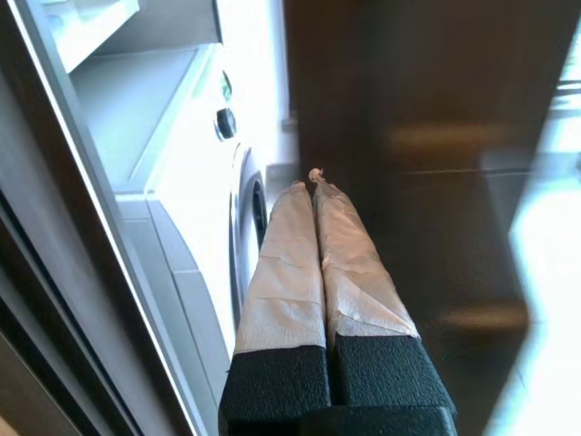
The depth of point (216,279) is 650 mm.
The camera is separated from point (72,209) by 286 mm.
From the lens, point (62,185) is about 278 mm away.
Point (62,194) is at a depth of 278 mm.
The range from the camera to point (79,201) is 293 mm.
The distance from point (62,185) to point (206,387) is 565 mm.
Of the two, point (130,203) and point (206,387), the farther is point (206,387).
